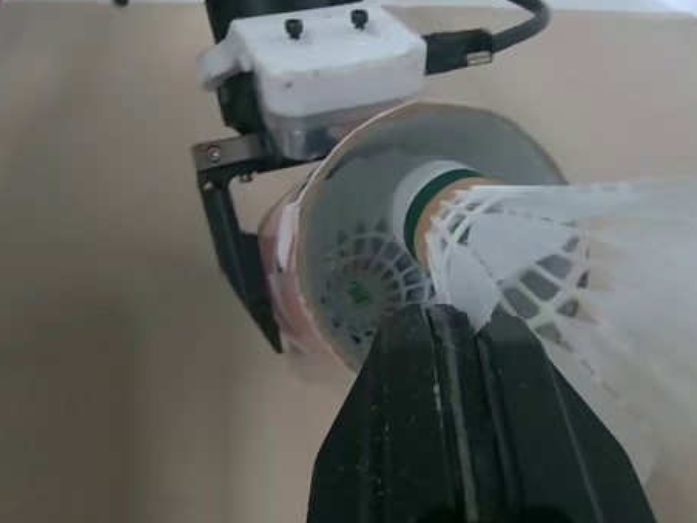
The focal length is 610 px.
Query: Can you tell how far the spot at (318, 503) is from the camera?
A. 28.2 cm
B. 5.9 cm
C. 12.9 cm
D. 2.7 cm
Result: B
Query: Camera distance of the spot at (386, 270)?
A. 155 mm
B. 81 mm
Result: A
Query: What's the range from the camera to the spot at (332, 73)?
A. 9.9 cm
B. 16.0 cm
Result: B
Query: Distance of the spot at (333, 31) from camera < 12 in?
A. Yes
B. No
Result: A
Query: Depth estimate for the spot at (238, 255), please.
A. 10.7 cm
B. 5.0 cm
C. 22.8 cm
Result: C
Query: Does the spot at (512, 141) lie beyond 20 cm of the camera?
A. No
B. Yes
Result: A
